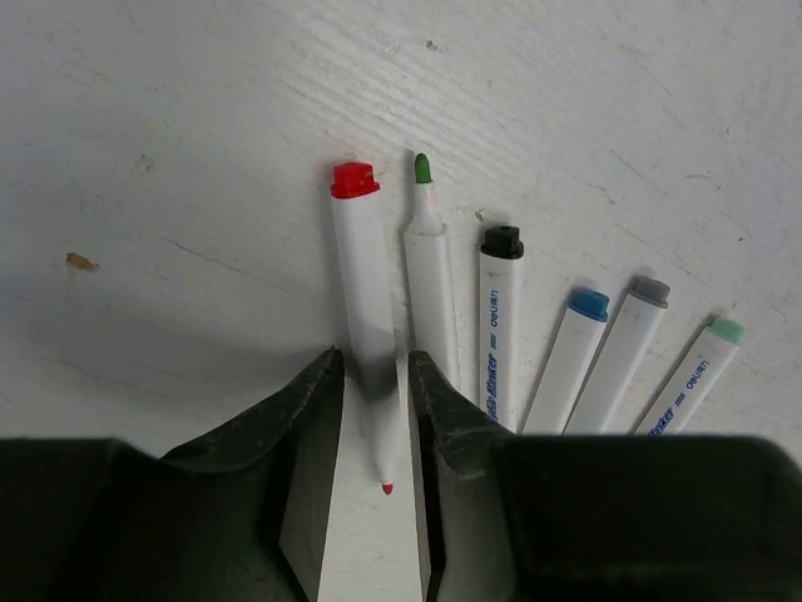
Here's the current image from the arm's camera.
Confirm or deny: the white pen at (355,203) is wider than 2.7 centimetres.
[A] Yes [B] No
[B]

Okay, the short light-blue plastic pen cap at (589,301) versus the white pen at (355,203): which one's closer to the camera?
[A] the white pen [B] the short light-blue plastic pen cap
[A]

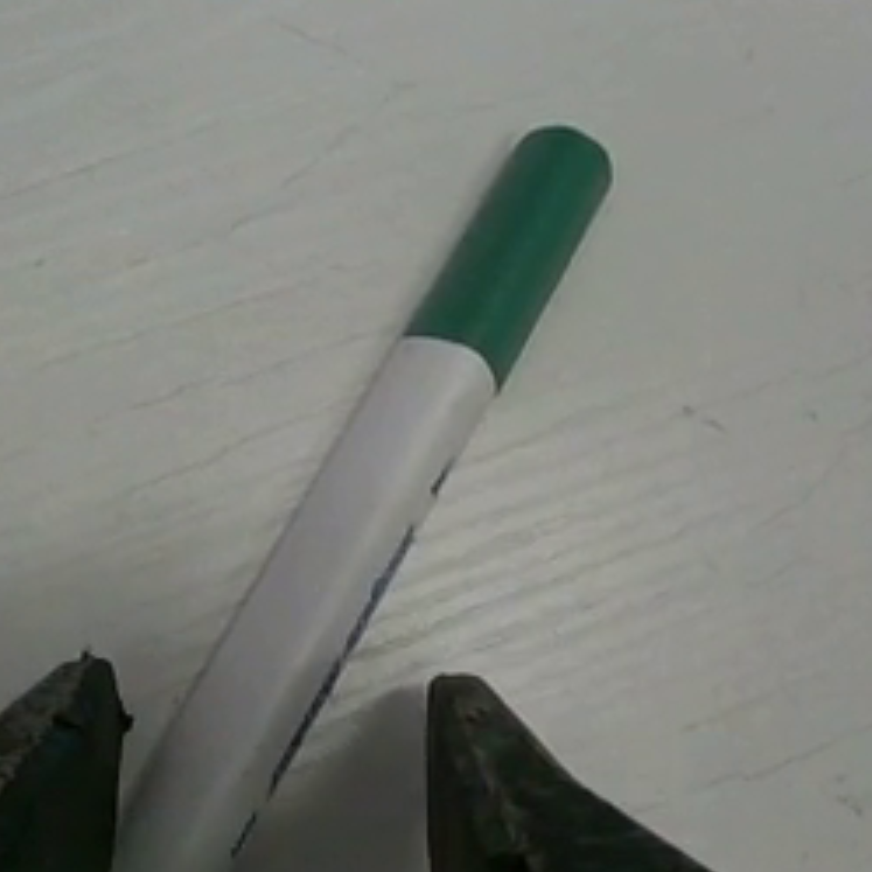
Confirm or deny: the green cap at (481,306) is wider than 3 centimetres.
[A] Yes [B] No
[B]

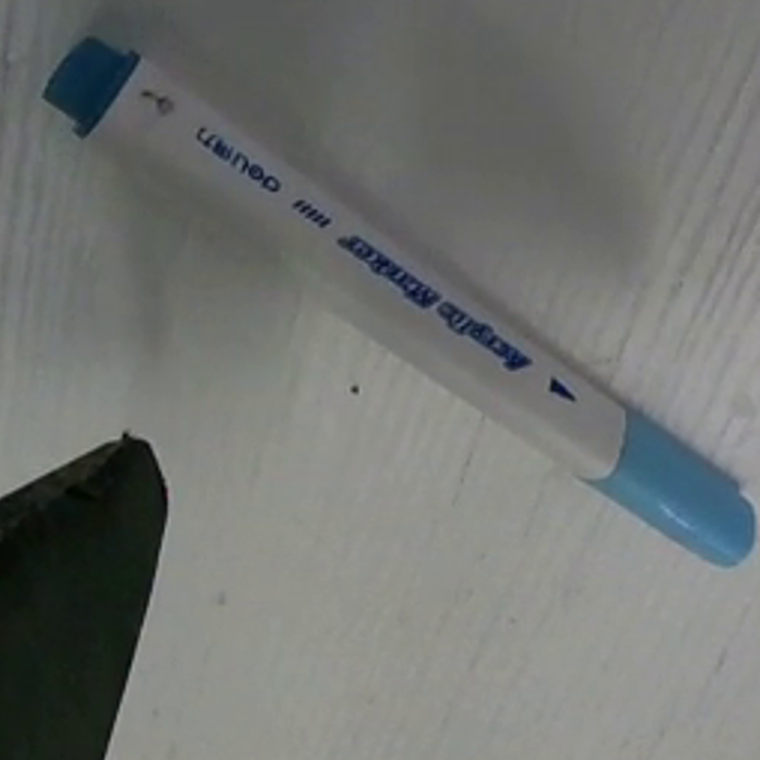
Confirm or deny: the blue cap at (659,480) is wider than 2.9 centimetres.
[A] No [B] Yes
[A]

